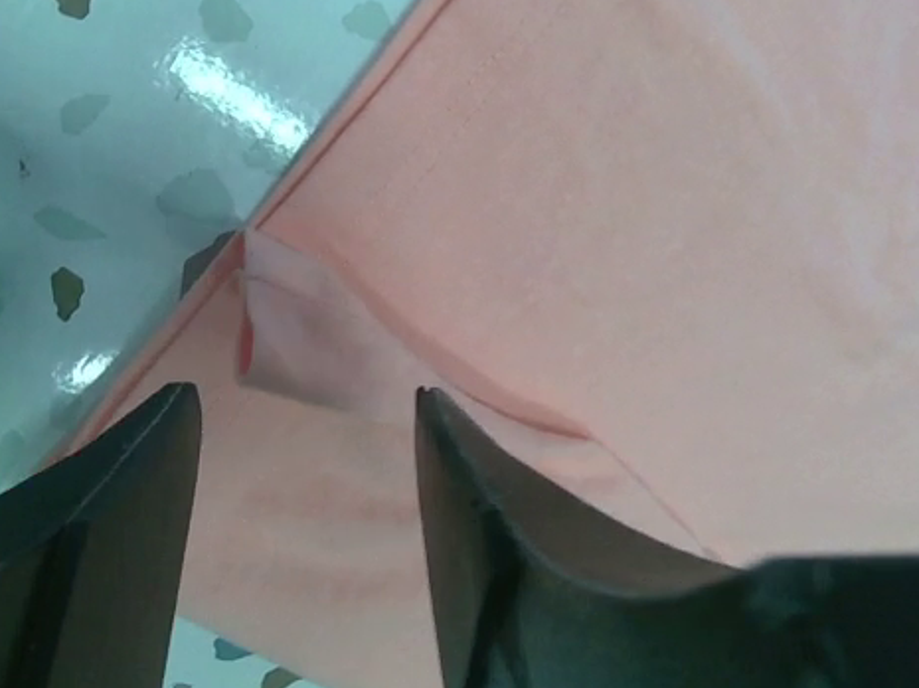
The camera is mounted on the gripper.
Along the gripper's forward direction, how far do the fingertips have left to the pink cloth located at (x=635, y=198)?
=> 80 mm
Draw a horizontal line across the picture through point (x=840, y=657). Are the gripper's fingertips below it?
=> no
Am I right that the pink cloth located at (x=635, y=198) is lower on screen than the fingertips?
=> no
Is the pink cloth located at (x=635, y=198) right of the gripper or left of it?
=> right
